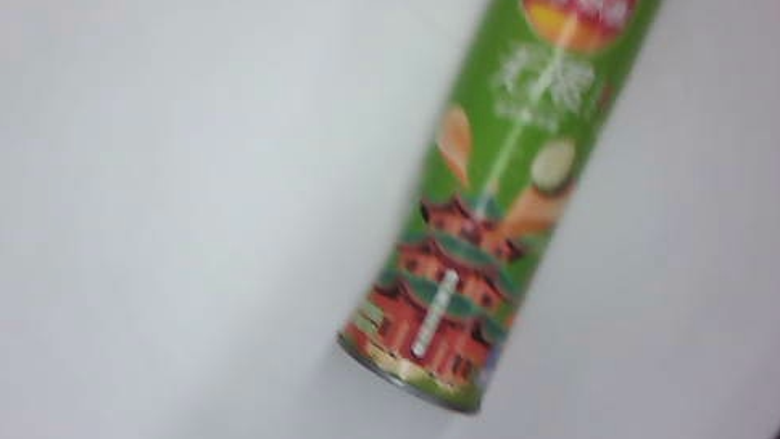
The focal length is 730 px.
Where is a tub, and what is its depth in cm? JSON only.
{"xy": [516, 139], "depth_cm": 28.2}
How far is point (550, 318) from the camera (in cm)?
34.6
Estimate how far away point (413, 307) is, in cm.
28.7
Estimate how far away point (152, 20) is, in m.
0.385
